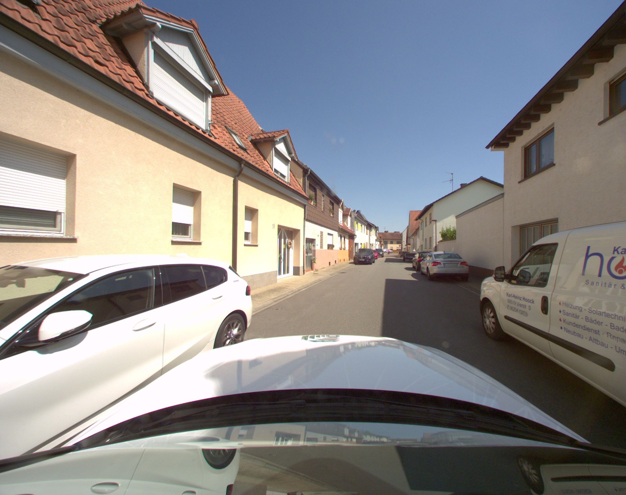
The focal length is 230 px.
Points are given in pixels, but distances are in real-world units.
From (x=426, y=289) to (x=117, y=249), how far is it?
9.24 metres

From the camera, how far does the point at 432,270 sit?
11.5 meters

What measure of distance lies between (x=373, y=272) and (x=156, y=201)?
41.3ft

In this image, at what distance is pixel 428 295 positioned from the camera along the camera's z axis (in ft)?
25.5

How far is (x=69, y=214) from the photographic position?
12.4ft

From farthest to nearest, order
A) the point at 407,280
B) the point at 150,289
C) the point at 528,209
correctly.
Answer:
the point at 407,280
the point at 528,209
the point at 150,289

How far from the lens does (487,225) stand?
11.5m

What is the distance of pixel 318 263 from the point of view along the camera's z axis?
1625 centimetres

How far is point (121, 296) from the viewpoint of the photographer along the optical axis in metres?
2.55

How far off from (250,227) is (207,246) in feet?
8.76

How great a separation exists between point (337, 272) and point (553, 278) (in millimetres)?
13374

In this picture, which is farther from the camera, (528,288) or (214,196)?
(214,196)

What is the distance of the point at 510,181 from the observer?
9.38 meters

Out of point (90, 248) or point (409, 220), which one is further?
point (409, 220)

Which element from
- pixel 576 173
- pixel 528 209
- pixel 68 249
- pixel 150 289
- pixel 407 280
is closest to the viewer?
pixel 150 289

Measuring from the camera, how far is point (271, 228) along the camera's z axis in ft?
32.0

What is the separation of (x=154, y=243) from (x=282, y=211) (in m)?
6.22

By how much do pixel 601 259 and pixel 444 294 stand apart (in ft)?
21.0

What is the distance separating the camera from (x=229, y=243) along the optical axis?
717 cm

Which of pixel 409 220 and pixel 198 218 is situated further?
pixel 409 220

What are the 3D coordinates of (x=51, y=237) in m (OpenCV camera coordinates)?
(-3.84, -0.13, 3.38)

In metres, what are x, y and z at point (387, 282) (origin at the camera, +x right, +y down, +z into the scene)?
(3.17, 1.61, 10.52)

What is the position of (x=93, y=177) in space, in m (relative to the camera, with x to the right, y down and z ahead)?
(-3.71, -1.12, 3.88)
